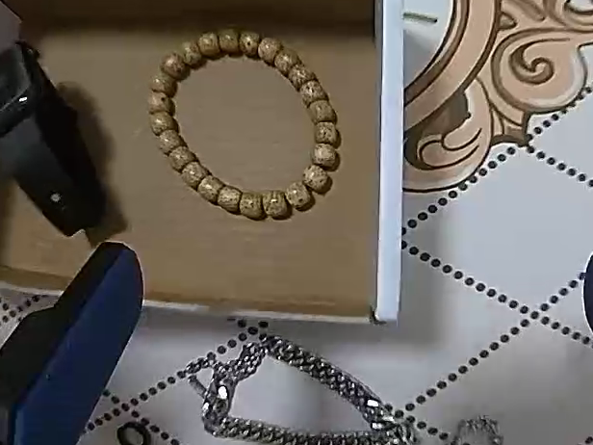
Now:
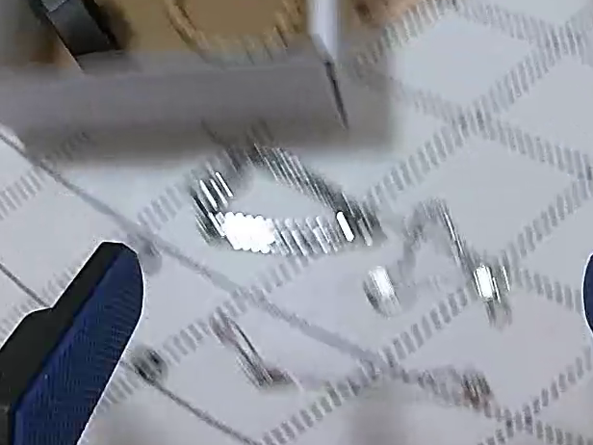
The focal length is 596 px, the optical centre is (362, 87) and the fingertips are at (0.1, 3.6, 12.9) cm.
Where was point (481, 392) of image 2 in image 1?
out of view
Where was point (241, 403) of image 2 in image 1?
out of view
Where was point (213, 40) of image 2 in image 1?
[219, 187]
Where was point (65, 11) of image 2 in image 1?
[15, 140]
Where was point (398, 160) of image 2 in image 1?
[440, 357]
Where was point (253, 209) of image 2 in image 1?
[268, 405]
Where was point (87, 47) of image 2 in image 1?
[45, 188]
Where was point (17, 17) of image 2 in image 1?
out of view
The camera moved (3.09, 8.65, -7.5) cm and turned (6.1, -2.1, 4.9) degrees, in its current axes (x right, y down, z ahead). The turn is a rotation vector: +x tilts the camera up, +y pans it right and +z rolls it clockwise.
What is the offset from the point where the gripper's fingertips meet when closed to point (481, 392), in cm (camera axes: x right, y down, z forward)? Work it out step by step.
Same point in image 1: out of view, so can't triangulate
Depth by eye ≈ 22.0 cm
Right of the camera ≈ 4.9 cm
Down from the camera ≈ 12.6 cm
Offset = (right, down, depth) − fingertips = (4.9, 12.6, 22.0) − (0.1, 3.6, 12.9) = (4.8, 9.0, 9.1) cm
Between the fingers? no
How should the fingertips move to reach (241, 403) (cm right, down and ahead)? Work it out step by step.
Same point in image 1: out of view, so can't triangulate
Depth by eye ≈ 22.4 cm
Right of the camera ≈ -5.1 cm
Down from the camera ≈ 13.4 cm
Offset = (right, down, depth) − fingertips = (-5.1, 13.4, 22.4) − (0.1, 3.6, 12.9) = (-5.2, 9.8, 9.5) cm
Between the fingers? no
